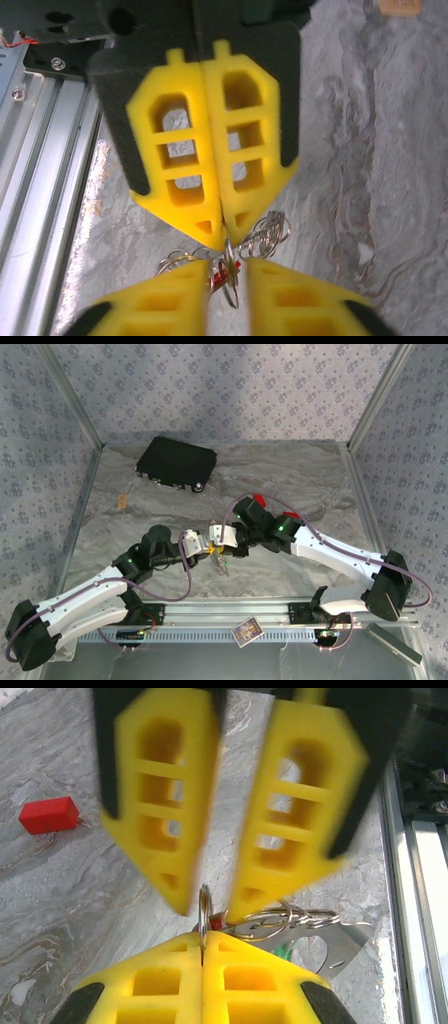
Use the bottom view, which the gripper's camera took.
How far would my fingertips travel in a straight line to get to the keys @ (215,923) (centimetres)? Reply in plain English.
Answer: Distance is 1.0 cm.
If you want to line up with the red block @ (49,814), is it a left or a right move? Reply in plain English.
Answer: I'm going with left.
